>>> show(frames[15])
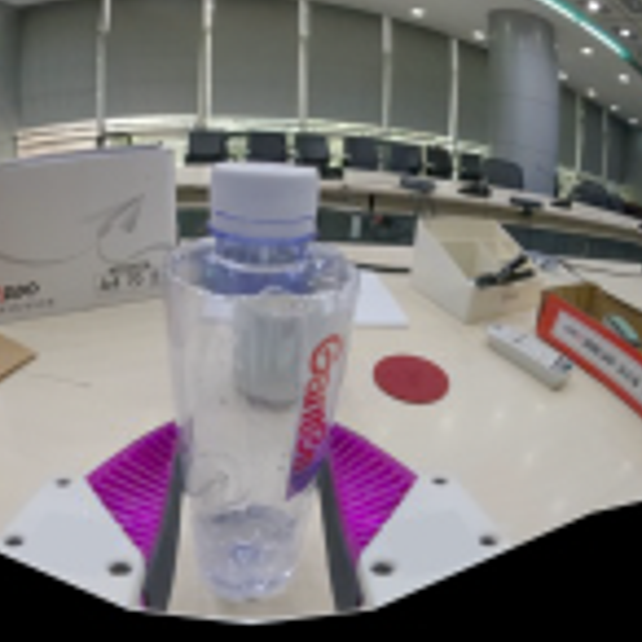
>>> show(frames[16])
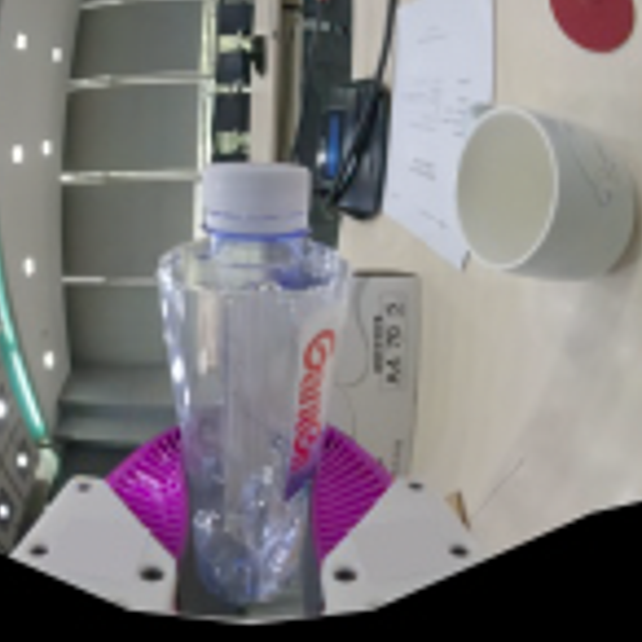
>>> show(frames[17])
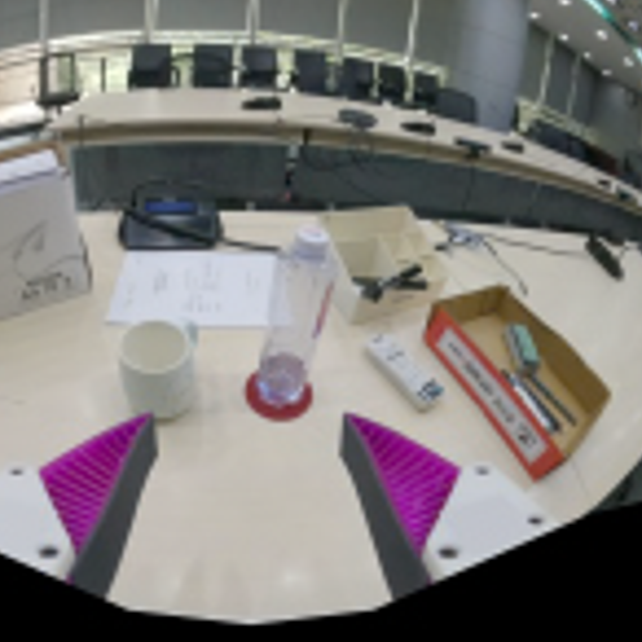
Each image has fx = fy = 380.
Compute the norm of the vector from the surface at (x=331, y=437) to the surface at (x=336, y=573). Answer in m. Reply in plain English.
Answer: As the crow flies, the surface at (x=331, y=437) to the surface at (x=336, y=573) is 0.18 m.
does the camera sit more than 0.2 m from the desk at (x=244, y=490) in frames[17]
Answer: yes
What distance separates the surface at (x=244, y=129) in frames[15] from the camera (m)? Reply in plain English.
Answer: From the lens, the surface at (x=244, y=129) in frames[15] is about 4.54 m away.
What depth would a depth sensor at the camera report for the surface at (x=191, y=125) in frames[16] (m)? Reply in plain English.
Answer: Seen from the camera, the surface at (x=191, y=125) in frames[16] lies at a depth of 4.23 m.
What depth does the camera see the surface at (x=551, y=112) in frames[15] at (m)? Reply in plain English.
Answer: The distance between the lens and the surface at (x=551, y=112) in frames[15] is 3.43 m.
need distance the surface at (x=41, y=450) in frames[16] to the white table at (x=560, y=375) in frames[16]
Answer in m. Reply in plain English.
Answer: The surface at (x=41, y=450) in frames[16] and the white table at (x=560, y=375) in frames[16] are 4.95 m apart.
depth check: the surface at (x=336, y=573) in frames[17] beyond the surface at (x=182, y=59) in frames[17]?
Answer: no
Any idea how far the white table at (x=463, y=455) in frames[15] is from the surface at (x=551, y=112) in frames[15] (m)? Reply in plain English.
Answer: The distance of the white table at (x=463, y=455) in frames[15] from the surface at (x=551, y=112) in frames[15] is about 4.84 m.
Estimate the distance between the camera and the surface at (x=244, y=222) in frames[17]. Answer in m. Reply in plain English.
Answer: Seen from the camera, the surface at (x=244, y=222) in frames[17] lies at a depth of 0.83 m.
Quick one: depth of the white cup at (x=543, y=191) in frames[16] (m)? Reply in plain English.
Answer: The distance between the lens and the white cup at (x=543, y=191) in frames[16] is 0.20 m.
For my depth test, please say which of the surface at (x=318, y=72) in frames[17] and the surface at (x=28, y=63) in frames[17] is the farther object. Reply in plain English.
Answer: Out of the surface at (x=318, y=72) in frames[17] and the surface at (x=28, y=63) in frames[17], the one further from the camera is the surface at (x=318, y=72) in frames[17].
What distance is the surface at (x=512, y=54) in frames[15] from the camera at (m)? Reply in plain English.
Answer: Seen from the camera, the surface at (x=512, y=54) in frames[15] lies at a depth of 3.30 m.
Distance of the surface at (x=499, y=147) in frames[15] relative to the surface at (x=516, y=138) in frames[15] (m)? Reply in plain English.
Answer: The surface at (x=516, y=138) in frames[15] and the surface at (x=499, y=147) in frames[15] sit about 0.30 m from each other.
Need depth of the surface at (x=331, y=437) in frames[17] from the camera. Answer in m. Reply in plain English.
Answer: The distance from the camera to the surface at (x=331, y=437) in frames[17] is 0.47 m.
